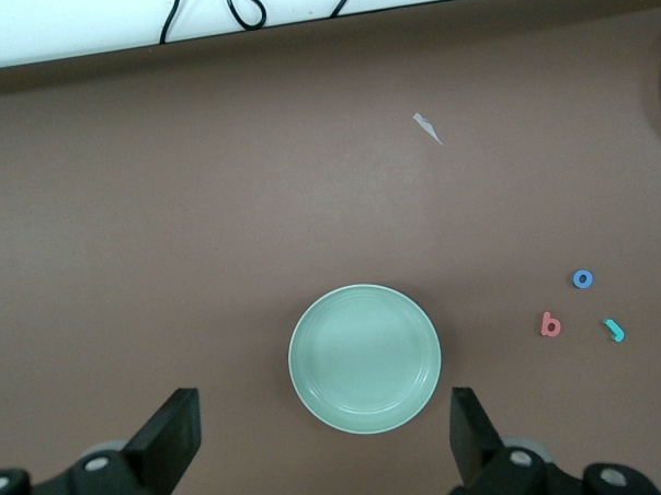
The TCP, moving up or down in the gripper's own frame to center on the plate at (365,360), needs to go 14cm down.
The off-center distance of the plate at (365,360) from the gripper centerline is 3cm to the right.
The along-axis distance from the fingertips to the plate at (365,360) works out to 40cm.
